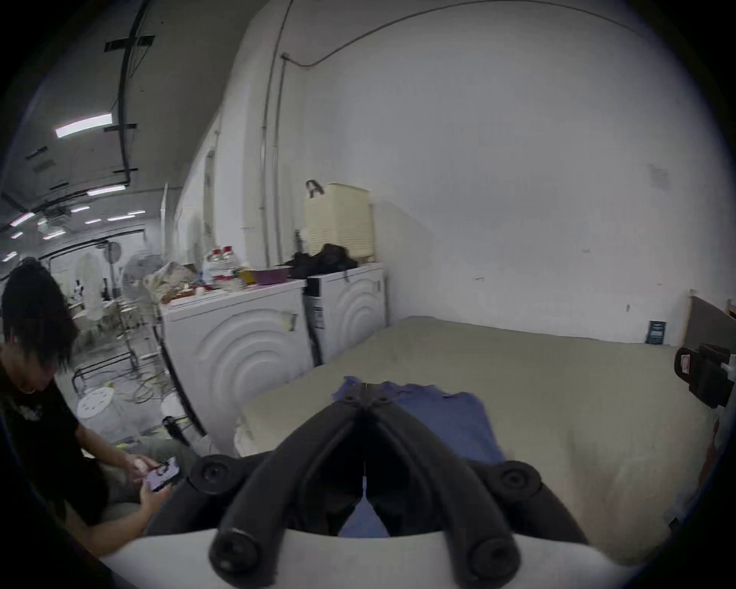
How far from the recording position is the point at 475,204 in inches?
42.33

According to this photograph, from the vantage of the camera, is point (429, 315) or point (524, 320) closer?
point (524, 320)

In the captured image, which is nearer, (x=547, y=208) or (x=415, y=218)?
(x=547, y=208)

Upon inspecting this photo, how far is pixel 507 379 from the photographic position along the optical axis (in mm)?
625

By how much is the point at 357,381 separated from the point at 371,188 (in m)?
1.29

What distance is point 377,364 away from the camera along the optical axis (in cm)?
82.8

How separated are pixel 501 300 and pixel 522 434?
0.87 m

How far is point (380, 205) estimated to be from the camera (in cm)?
144.0

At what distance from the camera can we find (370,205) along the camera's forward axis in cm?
147.9

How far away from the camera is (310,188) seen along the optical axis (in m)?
1.18

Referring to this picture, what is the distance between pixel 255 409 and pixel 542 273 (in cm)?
142.7

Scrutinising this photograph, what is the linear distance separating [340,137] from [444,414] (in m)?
1.95

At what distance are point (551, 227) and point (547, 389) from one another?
33.06 inches

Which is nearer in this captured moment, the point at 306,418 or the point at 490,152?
the point at 306,418

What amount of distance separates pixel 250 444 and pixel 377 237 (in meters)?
1.39

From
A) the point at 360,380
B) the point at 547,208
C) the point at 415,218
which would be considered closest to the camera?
the point at 360,380

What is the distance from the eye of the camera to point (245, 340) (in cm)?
66.4

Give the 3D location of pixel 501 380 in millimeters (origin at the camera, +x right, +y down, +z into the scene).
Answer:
(457, 295, 623)

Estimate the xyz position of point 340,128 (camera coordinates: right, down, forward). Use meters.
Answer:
(-0.232, -1.395, 1.465)

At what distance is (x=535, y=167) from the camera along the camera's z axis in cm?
81.3

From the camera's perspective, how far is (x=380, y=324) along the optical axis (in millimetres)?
1401

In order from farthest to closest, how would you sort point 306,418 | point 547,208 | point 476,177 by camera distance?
point 476,177 > point 547,208 > point 306,418

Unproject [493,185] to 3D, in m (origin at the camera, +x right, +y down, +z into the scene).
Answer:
(0.699, -0.614, 0.986)
